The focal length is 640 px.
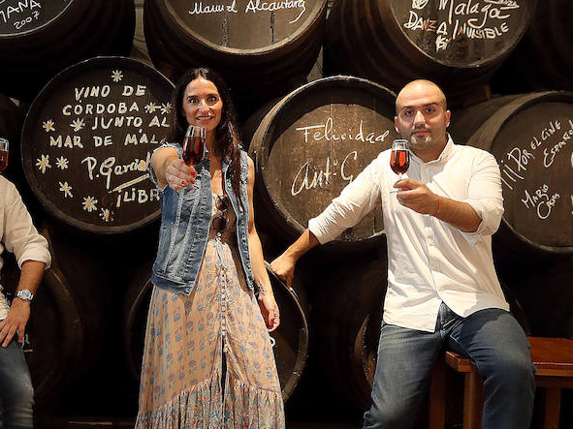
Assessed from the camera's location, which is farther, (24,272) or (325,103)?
(325,103)

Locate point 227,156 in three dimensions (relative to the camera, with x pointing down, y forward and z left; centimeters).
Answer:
(-21, 232, 22)

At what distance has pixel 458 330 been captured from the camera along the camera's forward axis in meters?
2.20

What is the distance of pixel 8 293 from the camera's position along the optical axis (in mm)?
2386

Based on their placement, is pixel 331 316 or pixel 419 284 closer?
pixel 419 284

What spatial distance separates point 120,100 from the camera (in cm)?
262

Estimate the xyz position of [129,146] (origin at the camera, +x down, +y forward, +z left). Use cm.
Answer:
(-28, 260, 66)

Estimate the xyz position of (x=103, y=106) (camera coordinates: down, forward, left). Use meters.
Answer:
(-0.45, 2.61, 0.77)

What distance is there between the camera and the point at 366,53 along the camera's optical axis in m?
2.89

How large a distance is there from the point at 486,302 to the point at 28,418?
5.16ft

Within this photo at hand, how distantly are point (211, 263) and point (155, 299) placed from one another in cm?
25

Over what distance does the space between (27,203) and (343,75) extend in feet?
5.02

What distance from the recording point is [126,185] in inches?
102

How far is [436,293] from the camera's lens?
2251 millimetres

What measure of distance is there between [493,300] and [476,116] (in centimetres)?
99

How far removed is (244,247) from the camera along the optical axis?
2.28 m

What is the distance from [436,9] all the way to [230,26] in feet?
2.88

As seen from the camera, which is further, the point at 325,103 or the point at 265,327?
the point at 325,103

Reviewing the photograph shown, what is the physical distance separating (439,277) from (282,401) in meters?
0.71

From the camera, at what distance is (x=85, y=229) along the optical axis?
2.52 metres

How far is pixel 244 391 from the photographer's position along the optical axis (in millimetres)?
2203
